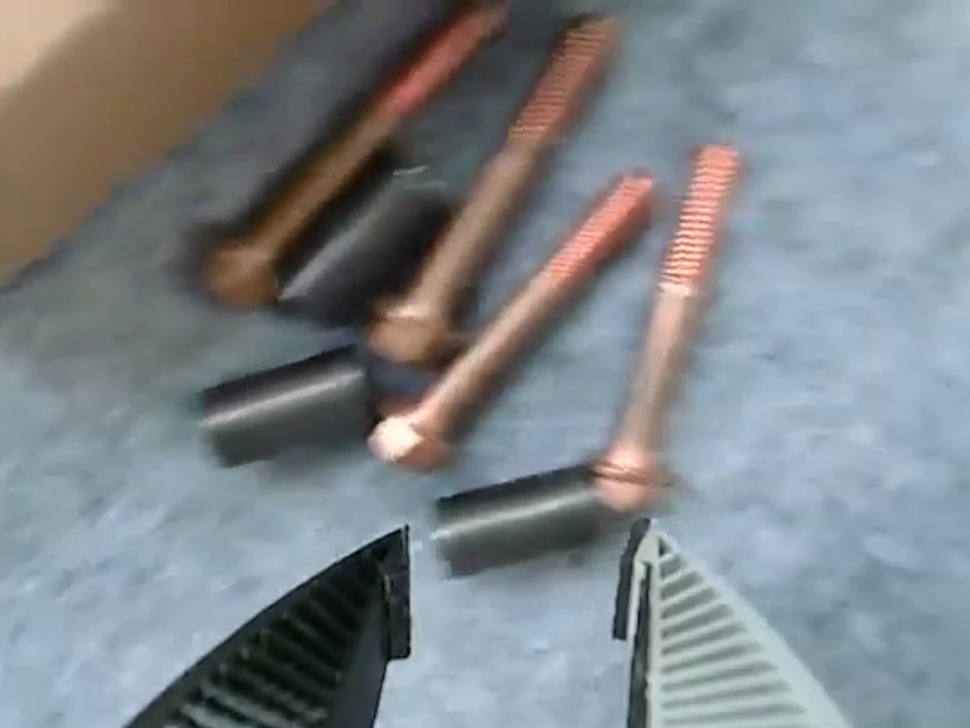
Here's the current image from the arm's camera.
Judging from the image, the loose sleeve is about 1.4 inches long.
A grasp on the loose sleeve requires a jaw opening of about 0.7 inches.
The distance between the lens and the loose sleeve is 6.8 inches.
